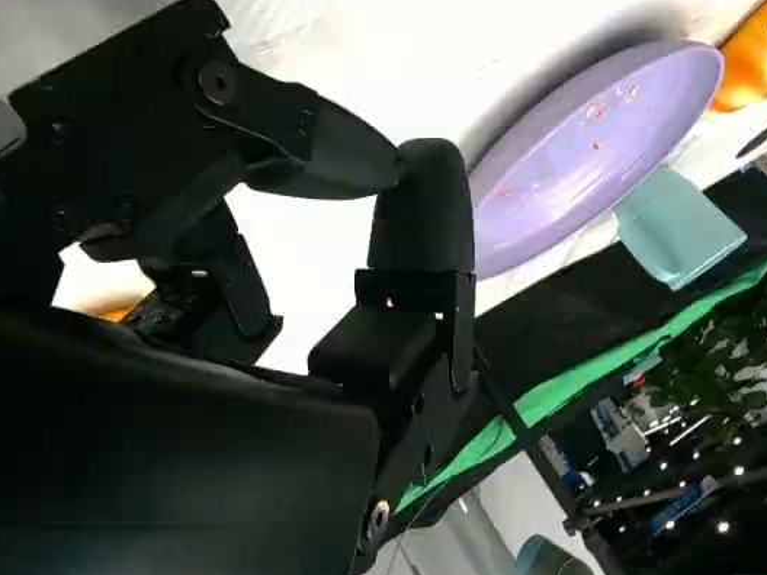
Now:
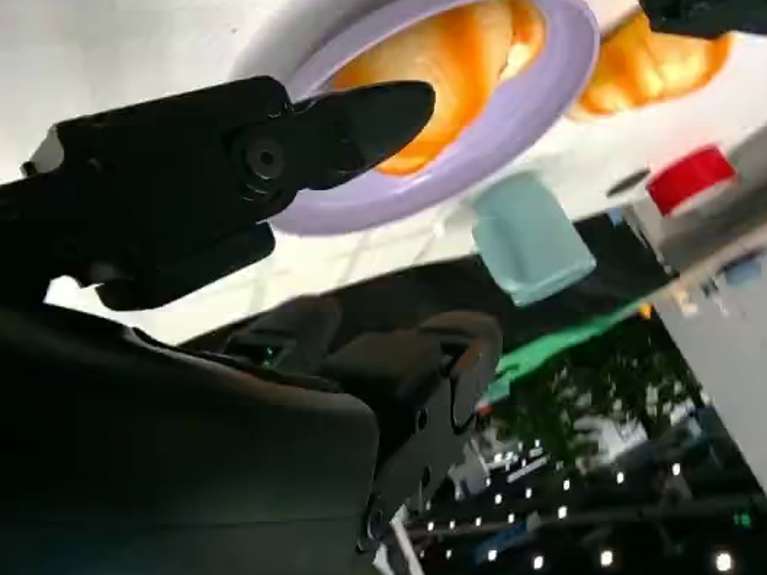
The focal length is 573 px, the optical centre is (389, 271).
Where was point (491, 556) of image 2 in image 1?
[669, 526]
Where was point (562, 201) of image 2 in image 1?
[694, 177]
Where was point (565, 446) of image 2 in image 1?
[728, 401]
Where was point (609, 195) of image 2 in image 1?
[739, 156]
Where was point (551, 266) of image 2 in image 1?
[702, 251]
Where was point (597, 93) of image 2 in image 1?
[723, 96]
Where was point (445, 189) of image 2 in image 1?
[591, 210]
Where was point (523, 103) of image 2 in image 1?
[655, 123]
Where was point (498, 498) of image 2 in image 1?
[663, 465]
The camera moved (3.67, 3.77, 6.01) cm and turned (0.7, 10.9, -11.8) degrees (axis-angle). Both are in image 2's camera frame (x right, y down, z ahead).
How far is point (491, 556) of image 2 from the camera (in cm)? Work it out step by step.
Match in image 1: (669, 526)
Lens distortion: small
With the camera's turn undone = (669, 526) rotated by (-0.7, -10.9, 11.8) degrees = (492, 557)
Shift in x = 492 − 491 = 1 px, too small to triangulate
Depth by eye ≈ 443.9 cm
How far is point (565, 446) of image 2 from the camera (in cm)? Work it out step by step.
Match in image 1: (728, 401)
Lens distortion: small
With the camera's turn undone = (728, 401) rotated by (-0.7, -10.9, 11.8) degrees = (565, 448)
Shift in y = 448 − 446 = 2 px, too small to triangulate
Depth by eye ≈ 389.4 cm
